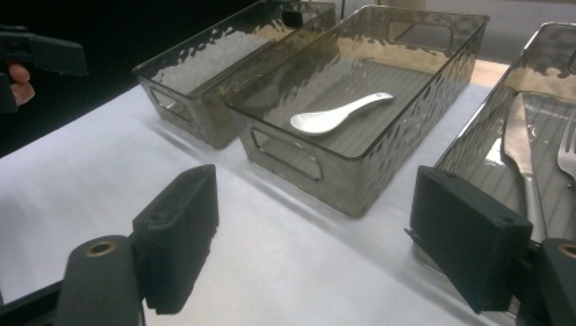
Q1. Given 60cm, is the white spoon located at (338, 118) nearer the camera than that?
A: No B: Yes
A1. B: Yes

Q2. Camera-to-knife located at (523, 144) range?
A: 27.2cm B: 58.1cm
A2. A: 27.2cm

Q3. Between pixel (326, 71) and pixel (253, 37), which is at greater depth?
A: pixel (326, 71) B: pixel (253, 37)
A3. B: pixel (253, 37)

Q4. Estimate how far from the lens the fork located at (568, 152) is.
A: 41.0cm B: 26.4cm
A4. B: 26.4cm

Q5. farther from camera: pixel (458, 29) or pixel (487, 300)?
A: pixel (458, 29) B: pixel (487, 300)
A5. A: pixel (458, 29)

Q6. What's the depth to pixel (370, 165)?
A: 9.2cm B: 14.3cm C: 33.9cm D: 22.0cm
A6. D: 22.0cm

